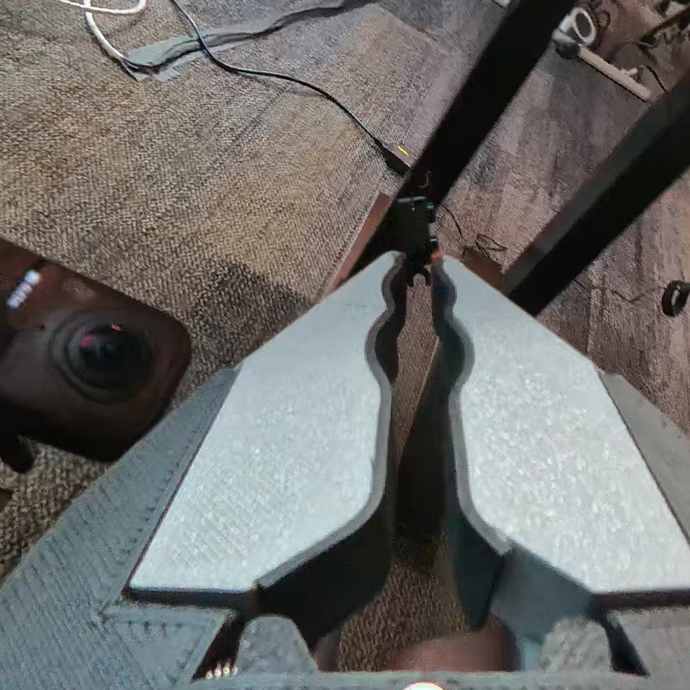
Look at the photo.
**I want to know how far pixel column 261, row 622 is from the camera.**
approx. 6.3 centimeters

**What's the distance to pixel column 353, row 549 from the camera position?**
approx. 7.2 centimeters

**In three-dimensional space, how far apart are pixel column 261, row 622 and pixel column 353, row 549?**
approx. 1.3 centimeters

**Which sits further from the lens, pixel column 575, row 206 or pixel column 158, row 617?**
pixel column 575, row 206

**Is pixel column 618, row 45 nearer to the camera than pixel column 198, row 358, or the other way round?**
pixel column 198, row 358

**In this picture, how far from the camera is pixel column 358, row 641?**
approx. 68.7 centimeters

